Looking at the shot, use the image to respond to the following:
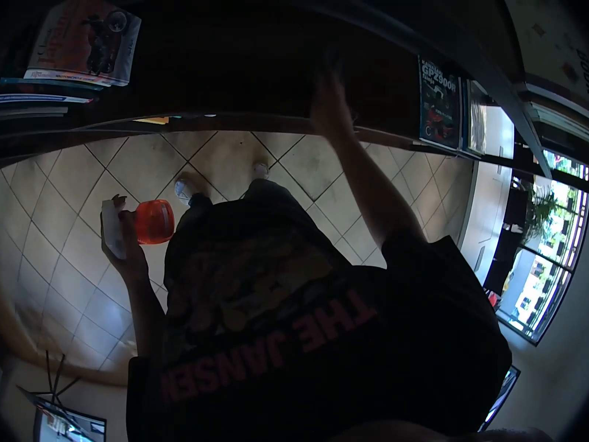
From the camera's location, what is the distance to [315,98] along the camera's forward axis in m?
0.434

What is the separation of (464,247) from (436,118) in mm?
1372

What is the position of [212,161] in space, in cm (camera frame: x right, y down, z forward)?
(-53.2, -38.3, 136.4)

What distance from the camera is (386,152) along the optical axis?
1861mm

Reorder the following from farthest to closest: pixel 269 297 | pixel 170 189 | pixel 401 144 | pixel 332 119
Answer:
1. pixel 170 189
2. pixel 401 144
3. pixel 332 119
4. pixel 269 297

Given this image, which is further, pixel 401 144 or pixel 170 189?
pixel 170 189

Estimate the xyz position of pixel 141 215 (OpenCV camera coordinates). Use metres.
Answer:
(-0.276, -0.010, 0.342)

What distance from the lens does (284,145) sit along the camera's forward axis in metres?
1.469

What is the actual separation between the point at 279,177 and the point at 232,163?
1.084 feet

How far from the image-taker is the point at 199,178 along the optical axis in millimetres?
1301

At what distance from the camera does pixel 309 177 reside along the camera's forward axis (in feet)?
5.331

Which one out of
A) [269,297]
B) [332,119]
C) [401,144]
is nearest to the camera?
[269,297]

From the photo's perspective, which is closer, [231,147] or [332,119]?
[332,119]

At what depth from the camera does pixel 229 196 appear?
1434mm

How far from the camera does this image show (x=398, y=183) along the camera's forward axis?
2.070 meters

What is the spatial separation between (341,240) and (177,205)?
1362 millimetres

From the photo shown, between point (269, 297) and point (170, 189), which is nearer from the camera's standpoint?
point (269, 297)

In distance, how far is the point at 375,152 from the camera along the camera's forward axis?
6.025 feet

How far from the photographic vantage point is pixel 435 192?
92.41 inches

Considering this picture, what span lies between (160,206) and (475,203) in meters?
1.979

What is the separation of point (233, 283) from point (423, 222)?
269.0 cm

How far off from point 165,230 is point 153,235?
0.152 ft

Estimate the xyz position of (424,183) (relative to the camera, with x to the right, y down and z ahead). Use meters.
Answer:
(1.465, -0.411, 2.212)
